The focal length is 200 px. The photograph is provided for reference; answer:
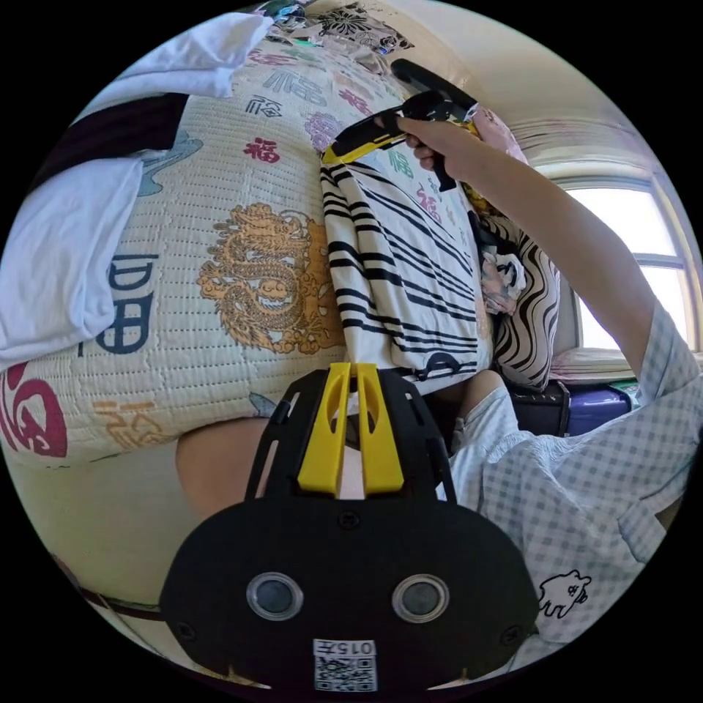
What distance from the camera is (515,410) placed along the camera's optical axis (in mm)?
646

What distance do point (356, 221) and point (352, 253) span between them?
46 millimetres

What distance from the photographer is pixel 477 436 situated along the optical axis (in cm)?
39.9

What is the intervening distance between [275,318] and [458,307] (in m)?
0.389

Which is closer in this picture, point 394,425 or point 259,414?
point 394,425

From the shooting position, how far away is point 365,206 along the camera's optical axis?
0.203 meters

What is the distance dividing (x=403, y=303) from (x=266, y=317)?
154 mm

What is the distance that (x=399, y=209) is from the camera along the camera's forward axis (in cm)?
26.2

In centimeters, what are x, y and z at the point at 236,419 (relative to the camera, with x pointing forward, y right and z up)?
(13.7, -9.2, -4.7)

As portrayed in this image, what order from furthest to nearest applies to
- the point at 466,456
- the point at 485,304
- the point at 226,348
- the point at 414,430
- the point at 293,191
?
the point at 485,304, the point at 466,456, the point at 293,191, the point at 226,348, the point at 414,430

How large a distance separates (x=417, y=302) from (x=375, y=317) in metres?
0.114

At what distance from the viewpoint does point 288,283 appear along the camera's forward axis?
0.176m

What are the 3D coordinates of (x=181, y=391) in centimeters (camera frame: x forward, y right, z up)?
(10.7, -11.7, -2.2)

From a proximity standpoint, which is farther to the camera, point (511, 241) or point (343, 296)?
point (511, 241)

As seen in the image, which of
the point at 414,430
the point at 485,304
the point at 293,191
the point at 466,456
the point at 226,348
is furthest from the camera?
the point at 485,304

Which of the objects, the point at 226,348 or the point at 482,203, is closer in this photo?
the point at 226,348

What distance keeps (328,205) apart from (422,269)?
182 mm

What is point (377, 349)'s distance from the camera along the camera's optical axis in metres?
0.213

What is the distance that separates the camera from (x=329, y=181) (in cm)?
19.8

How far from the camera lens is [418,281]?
0.981 ft

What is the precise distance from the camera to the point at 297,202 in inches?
7.15

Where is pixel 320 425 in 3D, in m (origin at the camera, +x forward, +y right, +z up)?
(0.081, -0.015, -0.028)

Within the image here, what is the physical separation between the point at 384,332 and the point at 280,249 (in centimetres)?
13.8
